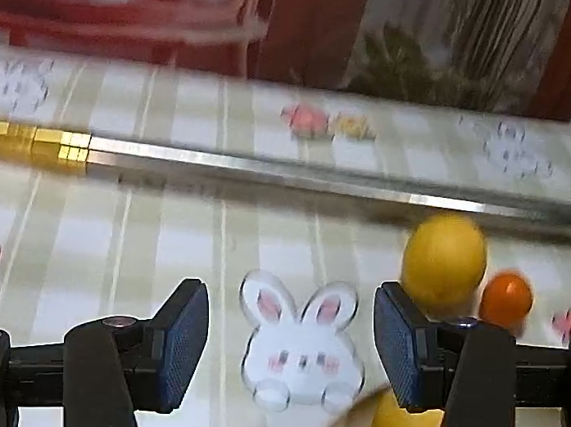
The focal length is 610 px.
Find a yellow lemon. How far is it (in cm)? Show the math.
Pixel: (443, 266)
Edge pixels: (403, 258), (484, 272)
Size in the image = √((484 - 403)² + (272 - 258)²) = 82 px
Real size ≈ 5.2 cm
Depth = focal length · real size / size in the image = 610 · 5.2 / 82 = 38.7 cm
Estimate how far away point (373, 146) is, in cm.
51.6
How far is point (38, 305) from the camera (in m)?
0.322
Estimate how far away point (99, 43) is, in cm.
69.4
